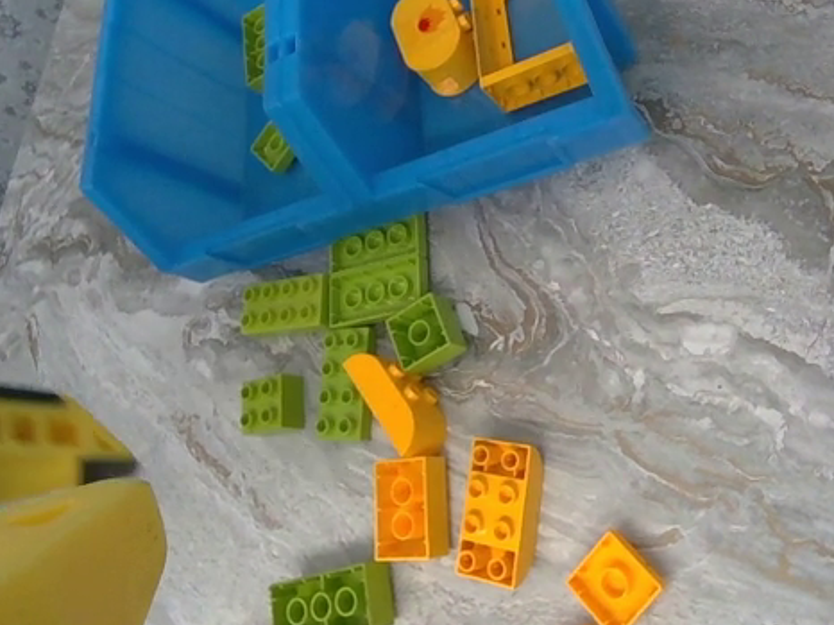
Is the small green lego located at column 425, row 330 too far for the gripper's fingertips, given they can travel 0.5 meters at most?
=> no
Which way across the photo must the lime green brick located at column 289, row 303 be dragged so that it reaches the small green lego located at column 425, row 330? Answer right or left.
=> right
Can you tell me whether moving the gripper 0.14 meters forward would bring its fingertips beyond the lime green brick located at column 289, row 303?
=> no
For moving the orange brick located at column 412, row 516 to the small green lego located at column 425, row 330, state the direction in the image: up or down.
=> up
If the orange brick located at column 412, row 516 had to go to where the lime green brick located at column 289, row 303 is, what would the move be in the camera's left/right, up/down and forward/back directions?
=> 0.084 meters to the left, 0.098 meters up and 0.080 meters forward
